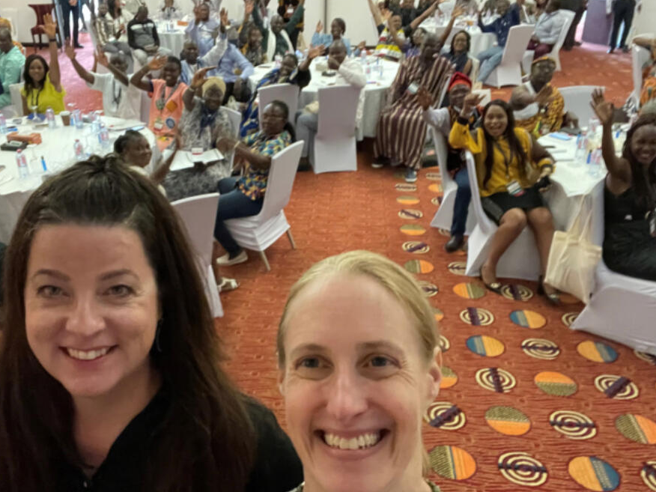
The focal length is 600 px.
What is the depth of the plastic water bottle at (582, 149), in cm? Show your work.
Edges: (582, 133), (580, 161)
Physical size ≈ 20.6 cm
Size in the image = √((582 - 580)² + (161 - 133)²) = 28 px
Depth = focal length × physical size / size in the image = 600 × 20.6 / 28 = 441.4 cm
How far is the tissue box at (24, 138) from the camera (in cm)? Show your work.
Edges: (6, 138), (42, 139)
Physical size ≈ 27.2 cm
Size in the image = √((42 - 6)² + (139 - 138)²) = 36 px
Depth = focal length × physical size / size in the image = 600 × 27.2 / 36 = 453.3 cm
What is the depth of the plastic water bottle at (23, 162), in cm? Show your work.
Edges: (20, 150), (24, 178)
Physical size ≈ 18.7 cm
Size in the image = √((24 - 20)² + (178 - 150)²) = 28 px
Depth = focal length × physical size / size in the image = 600 × 18.7 / 28 = 400.7 cm
